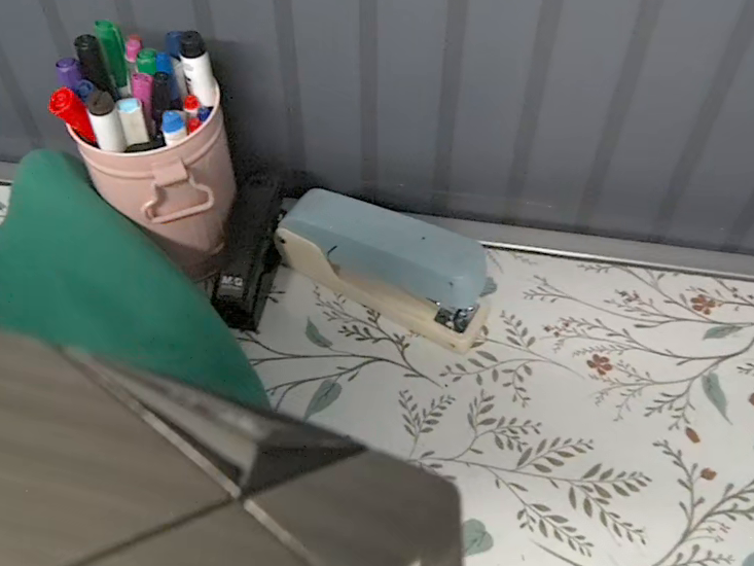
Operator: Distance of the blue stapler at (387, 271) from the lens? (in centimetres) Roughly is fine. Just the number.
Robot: 44
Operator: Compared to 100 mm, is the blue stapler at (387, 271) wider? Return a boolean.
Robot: false
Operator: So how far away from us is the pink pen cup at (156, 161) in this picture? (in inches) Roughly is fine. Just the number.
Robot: 16
